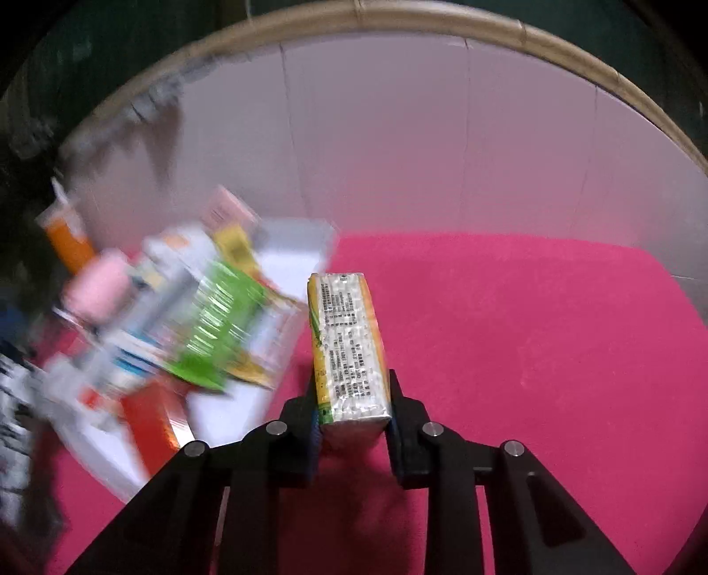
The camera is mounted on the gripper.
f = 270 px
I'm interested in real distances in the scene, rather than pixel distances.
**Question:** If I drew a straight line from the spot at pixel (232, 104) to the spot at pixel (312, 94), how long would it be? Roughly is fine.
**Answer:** 10 centimetres

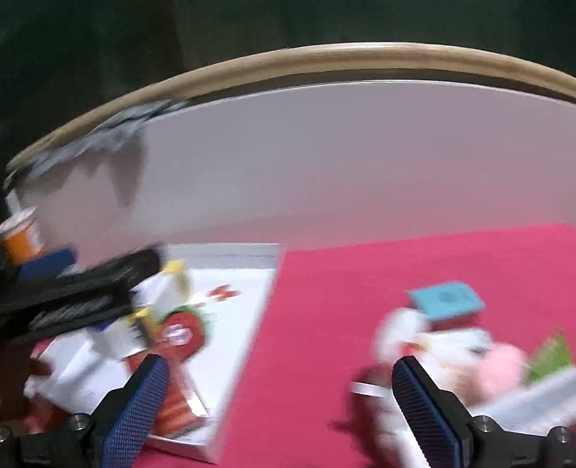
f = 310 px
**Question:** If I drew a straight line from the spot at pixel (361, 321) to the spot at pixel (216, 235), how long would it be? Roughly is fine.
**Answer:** 26 centimetres

